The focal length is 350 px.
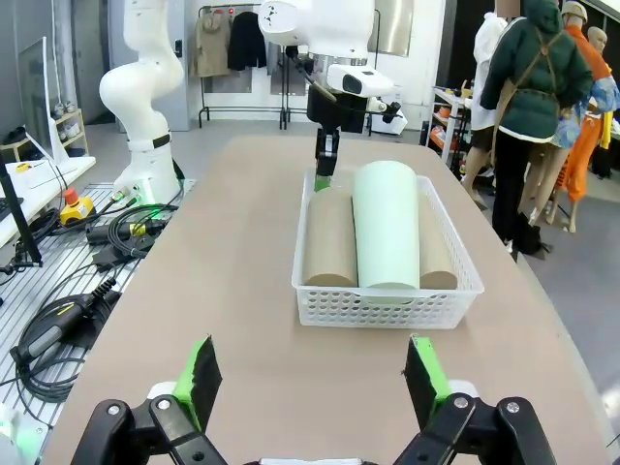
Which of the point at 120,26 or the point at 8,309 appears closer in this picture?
the point at 8,309

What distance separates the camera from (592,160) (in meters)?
3.553

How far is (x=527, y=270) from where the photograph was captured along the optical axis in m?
1.936

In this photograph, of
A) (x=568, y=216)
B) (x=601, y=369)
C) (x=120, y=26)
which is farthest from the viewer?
(x=120, y=26)

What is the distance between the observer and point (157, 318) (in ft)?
1.319

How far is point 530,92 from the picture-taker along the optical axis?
4.707ft

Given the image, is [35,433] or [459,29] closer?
[35,433]

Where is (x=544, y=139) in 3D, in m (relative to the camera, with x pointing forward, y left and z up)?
(1.525, -1.252, 0.558)

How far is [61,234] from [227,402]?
28.59 inches

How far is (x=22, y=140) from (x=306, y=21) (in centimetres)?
282.6

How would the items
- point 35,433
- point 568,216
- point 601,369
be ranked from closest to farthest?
point 35,433
point 601,369
point 568,216

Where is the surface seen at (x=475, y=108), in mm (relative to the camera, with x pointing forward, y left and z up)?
(1991, -1069, 879)

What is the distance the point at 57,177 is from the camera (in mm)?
931

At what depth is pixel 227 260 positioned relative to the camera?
503 millimetres

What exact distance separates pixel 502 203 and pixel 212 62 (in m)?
3.223

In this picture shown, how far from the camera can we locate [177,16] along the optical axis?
3.071 m

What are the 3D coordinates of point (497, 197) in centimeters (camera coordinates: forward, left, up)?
(192.1, -113.9, 28.3)

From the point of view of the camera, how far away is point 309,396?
0.330m

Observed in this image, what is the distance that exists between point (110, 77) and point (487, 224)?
33.46 inches

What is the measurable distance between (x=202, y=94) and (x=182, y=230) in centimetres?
381.7

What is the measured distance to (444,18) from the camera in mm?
3298

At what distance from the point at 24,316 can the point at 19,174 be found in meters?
0.753

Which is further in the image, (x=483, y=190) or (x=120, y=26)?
(x=120, y=26)
